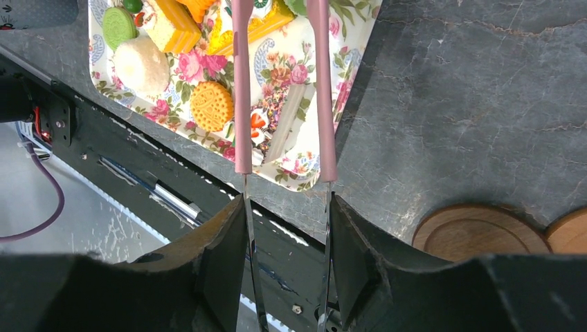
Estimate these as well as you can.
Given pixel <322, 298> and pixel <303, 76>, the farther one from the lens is pixel <322, 298>.
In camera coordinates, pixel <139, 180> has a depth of 37.9cm.
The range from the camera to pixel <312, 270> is 29.8cm.
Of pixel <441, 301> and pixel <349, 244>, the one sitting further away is pixel <349, 244>.
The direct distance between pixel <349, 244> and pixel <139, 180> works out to 35.9cm.
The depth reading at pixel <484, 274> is 3.4cm.
